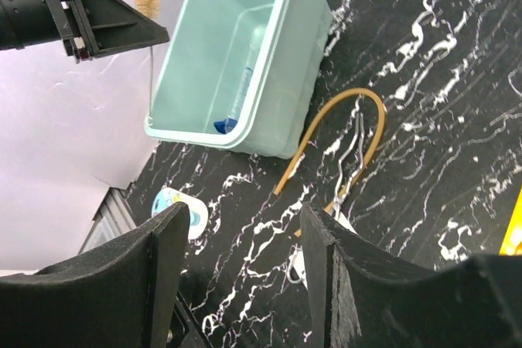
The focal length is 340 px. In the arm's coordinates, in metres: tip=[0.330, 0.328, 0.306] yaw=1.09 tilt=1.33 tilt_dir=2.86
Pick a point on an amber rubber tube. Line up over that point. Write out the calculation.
Amber rubber tube: pixel (359, 90)
Going straight down, the gripper lands at: (417, 264)
Offset right in the image ≈ -0.031 m
Offset up in the image ≈ 0.231 m
Image right, in the arm's axes = (cos(yaw), sin(yaw)) = (cos(1.09), sin(1.09)) = (0.462, 0.887)
Image up, in the arm's axes = (-sin(yaw), cos(yaw)) = (-0.887, 0.462)
Move = offset right × image right + offset up × image up = -0.031 × (0.462, 0.887) + 0.231 × (-0.887, 0.462) = (-0.219, 0.079) m
New position = tip + move = (0.330, 0.328) + (-0.219, 0.079) = (0.111, 0.407) m
Length of the move = √((-0.219)² + 0.079²) = 0.233 m
Lined up to begin with (within 0.02 m)? 0.233 ≥ 0.02, so no
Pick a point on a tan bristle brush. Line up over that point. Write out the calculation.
Tan bristle brush: pixel (147, 1)
Going straight down, the gripper lands at: (417, 264)
Offset right in the image ≈ -0.149 m
Offset up in the image ≈ 0.251 m
Image right, in the arm's axes = (cos(yaw), sin(yaw)) = (cos(1.09), sin(1.09)) = (0.462, 0.887)
Image up, in the arm's axes = (-sin(yaw), cos(yaw)) = (-0.887, 0.462)
Move = offset right × image right + offset up × image up = -0.149 × (0.462, 0.887) + 0.251 × (-0.887, 0.462) = (-0.291, -0.016) m
New position = tip + move = (0.330, 0.328) + (-0.291, -0.016) = (0.039, 0.312) m
Length of the move = √((-0.291)² + (-0.016)²) = 0.291 m
Lined up to begin with (within 0.02 m)? 0.291 ≥ 0.02, so no
